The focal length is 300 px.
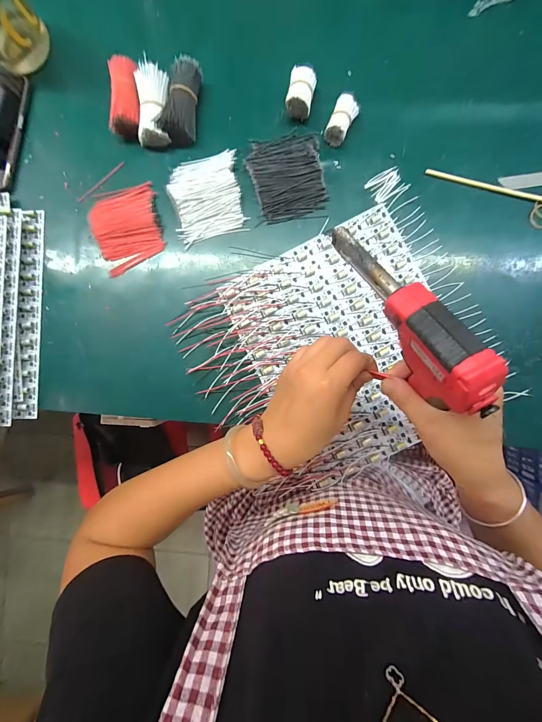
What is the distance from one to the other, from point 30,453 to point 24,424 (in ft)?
0.382

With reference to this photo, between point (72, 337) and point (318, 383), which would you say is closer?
point (318, 383)

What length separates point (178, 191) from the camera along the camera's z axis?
0.393 meters

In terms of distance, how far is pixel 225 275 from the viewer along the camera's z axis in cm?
40.2

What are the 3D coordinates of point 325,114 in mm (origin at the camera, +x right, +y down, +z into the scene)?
(72, -327, 397)

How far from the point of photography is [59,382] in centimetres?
40.9

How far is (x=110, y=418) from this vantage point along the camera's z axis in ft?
1.478

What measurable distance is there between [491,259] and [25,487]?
1470 mm

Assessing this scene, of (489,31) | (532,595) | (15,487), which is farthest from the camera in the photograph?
(15,487)

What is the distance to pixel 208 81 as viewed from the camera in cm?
40.8

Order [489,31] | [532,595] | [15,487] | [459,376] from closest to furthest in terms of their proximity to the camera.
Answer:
1. [459,376]
2. [532,595]
3. [489,31]
4. [15,487]

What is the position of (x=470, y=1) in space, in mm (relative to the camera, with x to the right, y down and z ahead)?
(257, -465, 387)

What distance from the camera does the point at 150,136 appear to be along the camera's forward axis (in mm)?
396

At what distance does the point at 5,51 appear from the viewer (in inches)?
16.40

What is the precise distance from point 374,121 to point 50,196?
0.455 meters

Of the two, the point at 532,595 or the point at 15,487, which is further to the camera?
the point at 15,487

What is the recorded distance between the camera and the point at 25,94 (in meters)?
0.419

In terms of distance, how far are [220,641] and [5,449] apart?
1131mm

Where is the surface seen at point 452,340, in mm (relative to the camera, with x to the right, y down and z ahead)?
(112, -13, 185)

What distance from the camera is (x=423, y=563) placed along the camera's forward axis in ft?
0.739

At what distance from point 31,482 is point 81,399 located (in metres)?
0.979

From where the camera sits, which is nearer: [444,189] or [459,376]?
[459,376]

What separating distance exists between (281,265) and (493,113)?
323mm
